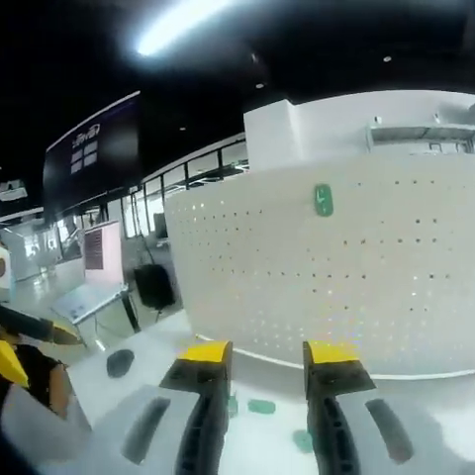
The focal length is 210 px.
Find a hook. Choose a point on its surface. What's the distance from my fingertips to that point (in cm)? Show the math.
Where the fingertips would meet: pixel (281, 328), depth ≈ 12.8 cm
Hook: pixel (322, 199), depth ≈ 27.7 cm
Ahead = object depth - fingertip depth = 27.7 - 12.8 = 14.9 cm
Right of the fingertips ≈ 6.8 cm
Down from the fingertips ≈ -11.5 cm
Distance = √(ahead² + right² + down²) = √(14.9² + 6.8² + (-11.5)²) = 20.0 cm
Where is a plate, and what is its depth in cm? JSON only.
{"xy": [380, 277], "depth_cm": 25.7}
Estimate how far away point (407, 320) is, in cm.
24.4
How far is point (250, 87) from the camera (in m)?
2.168
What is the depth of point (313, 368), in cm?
8.1
